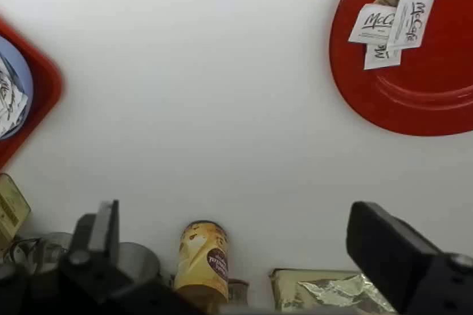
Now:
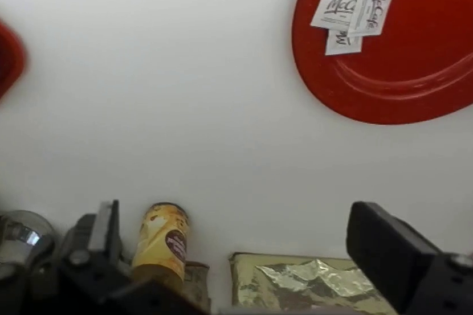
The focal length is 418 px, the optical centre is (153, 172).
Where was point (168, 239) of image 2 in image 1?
[210, 258]
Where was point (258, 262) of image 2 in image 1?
[300, 278]
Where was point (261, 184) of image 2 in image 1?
[300, 199]
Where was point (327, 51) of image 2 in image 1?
[366, 65]
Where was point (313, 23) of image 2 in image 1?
[350, 38]
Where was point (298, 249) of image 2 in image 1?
[340, 263]
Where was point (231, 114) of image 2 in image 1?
[268, 130]
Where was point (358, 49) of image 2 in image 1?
[397, 62]
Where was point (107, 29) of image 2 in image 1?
[144, 54]
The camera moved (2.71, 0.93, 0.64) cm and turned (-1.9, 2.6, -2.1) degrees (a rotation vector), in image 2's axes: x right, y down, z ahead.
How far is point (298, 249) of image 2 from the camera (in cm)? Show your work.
Same point in image 1: (340, 263)
Lens distortion: small
With the camera's turn undone = (340, 263) rotated by (1.9, -2.6, 2.1) degrees = (313, 253)
Parallax in x = 313 − 298 = 15 px
Pixels from centre = 313 − 153 = 160 px
Depth = (focal length × move right − pixels from centre × move ahead) ÷ parallax = (418 × 2.71 − 160 × 0.64) ÷ 15 = (1132.78 − 102.4) ÷ 15 = 1030.38 ÷ 15 = 68.7 cm
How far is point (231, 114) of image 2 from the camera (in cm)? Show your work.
Same point in image 1: (268, 130)
Lens distortion: small
With the camera's turn undone = (268, 130) rotated by (1.9, -2.6, 2.1) degrees = (250, 120)
Parallax in x = 250 − 231 = 19 px
Pixels from centre = 250 − 153 = 97 px
Depth = (focal length × move right − pixels from centre × move ahead) ÷ parallax = (418 × 2.71 − 97 × 0.64) ÷ 19 = (1132.78 − 62.08) ÷ 19 = 1070.7 ÷ 19 = 56.4 cm
